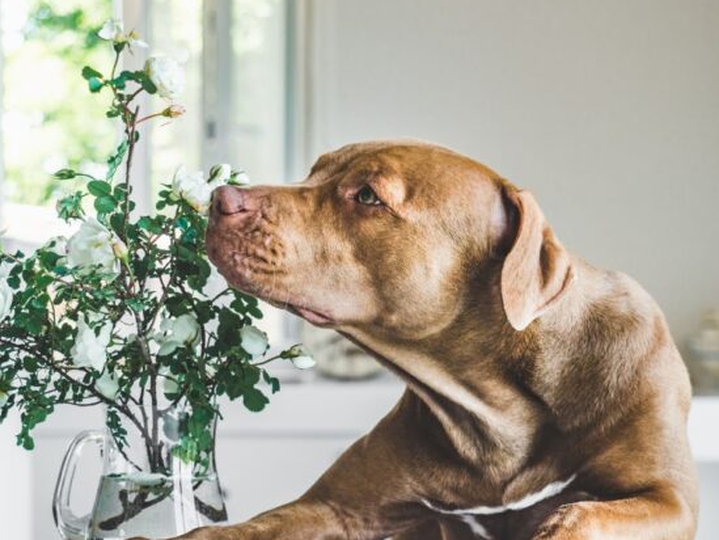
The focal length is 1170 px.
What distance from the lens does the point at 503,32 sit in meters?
4.02

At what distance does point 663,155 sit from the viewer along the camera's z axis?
4.03 m

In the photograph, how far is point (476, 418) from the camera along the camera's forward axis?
1.32 metres

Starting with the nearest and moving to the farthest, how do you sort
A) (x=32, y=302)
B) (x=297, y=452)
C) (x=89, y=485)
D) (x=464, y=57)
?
(x=32, y=302), (x=89, y=485), (x=297, y=452), (x=464, y=57)

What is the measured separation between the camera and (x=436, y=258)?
1.28m

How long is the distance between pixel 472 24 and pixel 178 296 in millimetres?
3000

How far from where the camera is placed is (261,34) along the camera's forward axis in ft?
13.1

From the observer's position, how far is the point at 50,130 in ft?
17.0

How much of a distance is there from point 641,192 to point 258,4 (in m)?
1.46

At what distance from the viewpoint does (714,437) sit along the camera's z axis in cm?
327

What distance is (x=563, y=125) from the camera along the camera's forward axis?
4.04 m

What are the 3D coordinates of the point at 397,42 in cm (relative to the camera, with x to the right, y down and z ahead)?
(13, -78, 403)

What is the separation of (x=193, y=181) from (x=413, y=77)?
9.47 ft

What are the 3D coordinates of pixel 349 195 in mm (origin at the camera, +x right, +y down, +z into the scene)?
(-11, -80, 1261)

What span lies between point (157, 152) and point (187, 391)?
2.84 m

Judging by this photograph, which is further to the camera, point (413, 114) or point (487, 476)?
point (413, 114)

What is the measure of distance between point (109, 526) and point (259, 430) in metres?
2.23

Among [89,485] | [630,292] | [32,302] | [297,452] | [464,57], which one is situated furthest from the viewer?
[464,57]

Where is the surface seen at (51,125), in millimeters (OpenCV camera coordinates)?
(-1366, -643, 5212)

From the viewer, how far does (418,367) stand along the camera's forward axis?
1327 mm

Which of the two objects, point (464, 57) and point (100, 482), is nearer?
point (100, 482)

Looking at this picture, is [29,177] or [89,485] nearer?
[89,485]

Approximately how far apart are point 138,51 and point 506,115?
1263 millimetres
